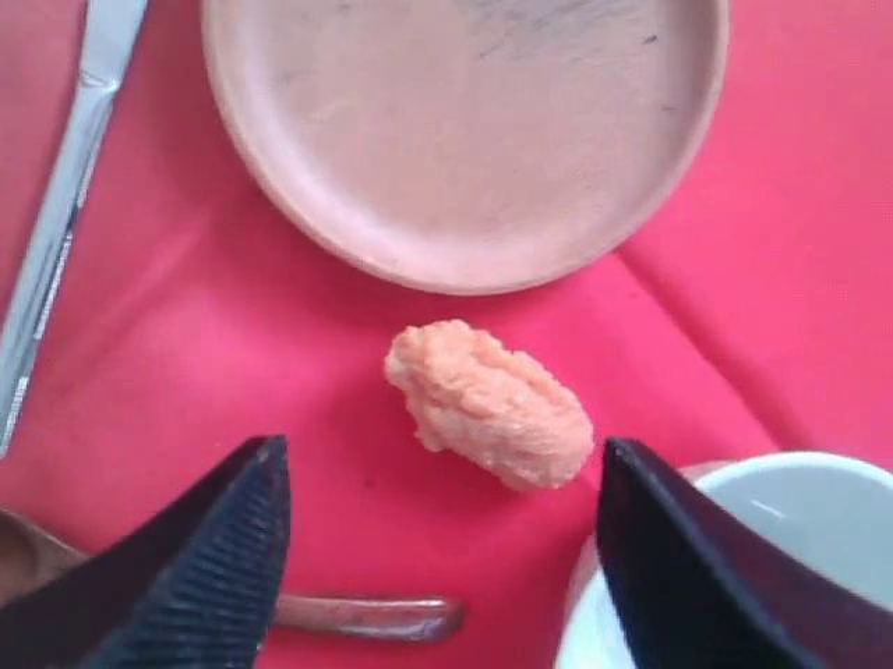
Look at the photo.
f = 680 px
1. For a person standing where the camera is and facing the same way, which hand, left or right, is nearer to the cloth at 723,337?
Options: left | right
right
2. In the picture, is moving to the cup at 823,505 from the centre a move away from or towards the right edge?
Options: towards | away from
towards
